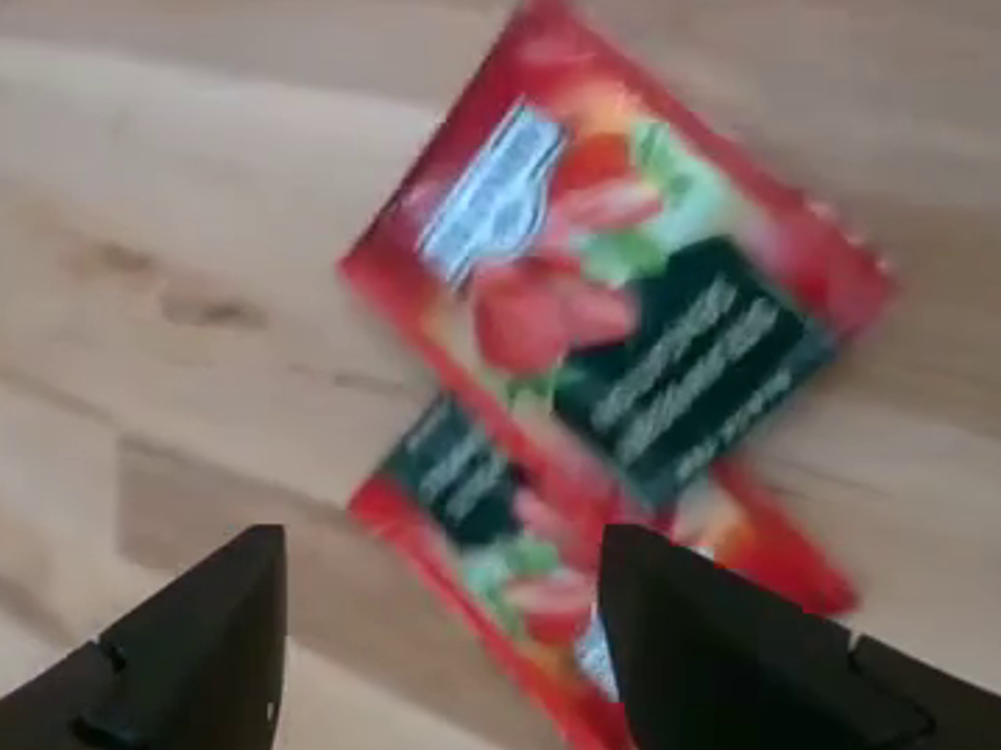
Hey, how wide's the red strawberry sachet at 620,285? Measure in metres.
about 0.073 metres
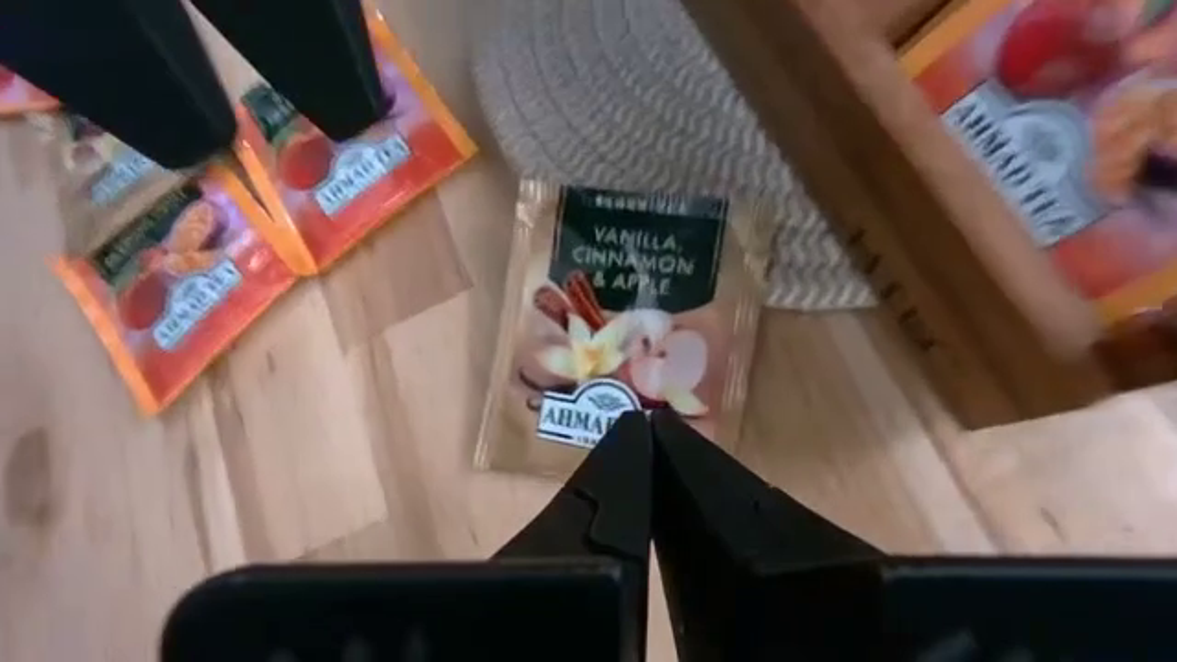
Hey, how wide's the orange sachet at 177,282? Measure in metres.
about 0.061 metres
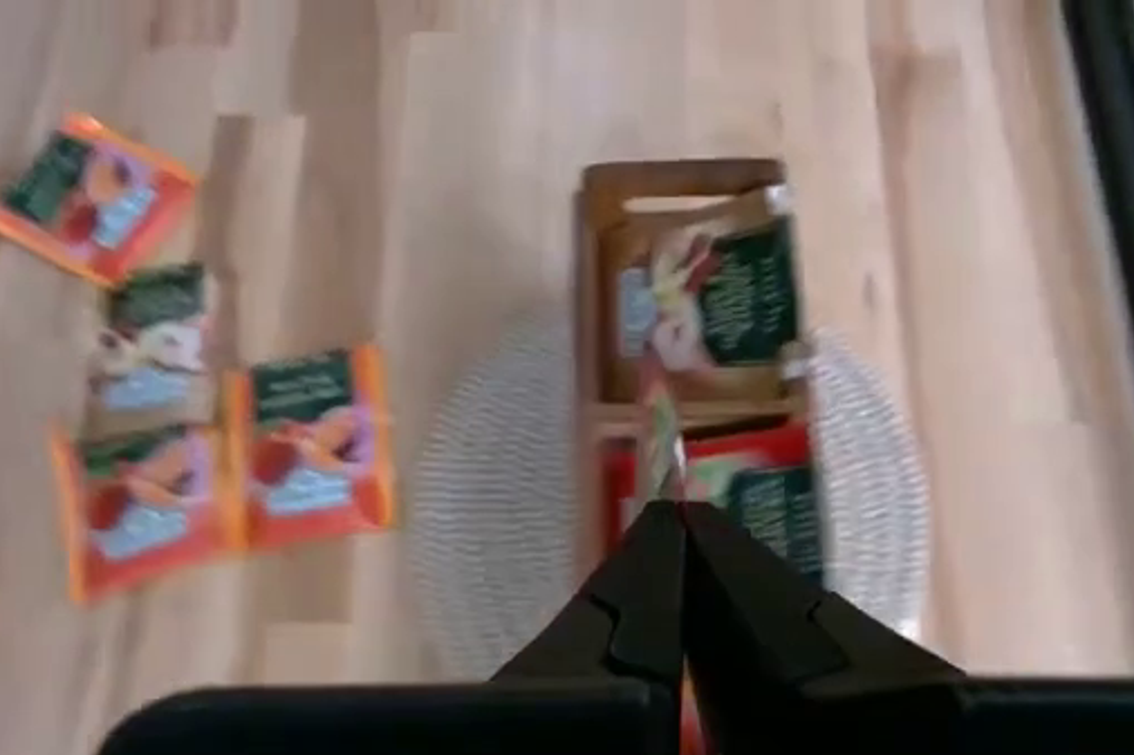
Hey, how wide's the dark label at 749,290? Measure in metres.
about 0.031 metres
